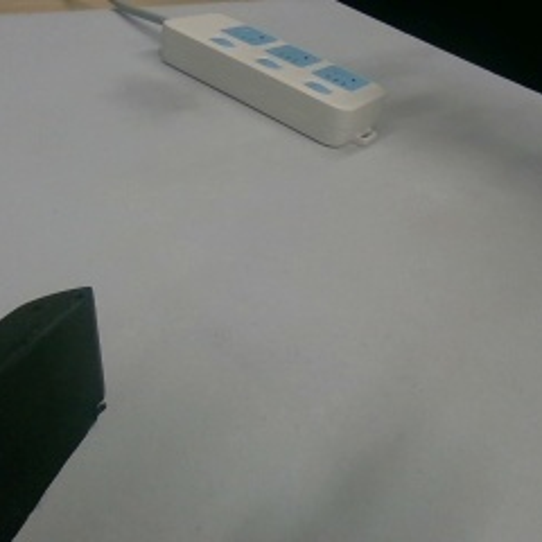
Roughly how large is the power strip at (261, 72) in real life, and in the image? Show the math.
Actual size ≈ 17.0 cm
Edge pixels: (163, 27), (374, 124)
Size in pixels = √((374 − 163)² + (124 − 27)²) = 232 px
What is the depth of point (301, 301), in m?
0.217
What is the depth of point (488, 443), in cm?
18.4
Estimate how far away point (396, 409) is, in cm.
18.6
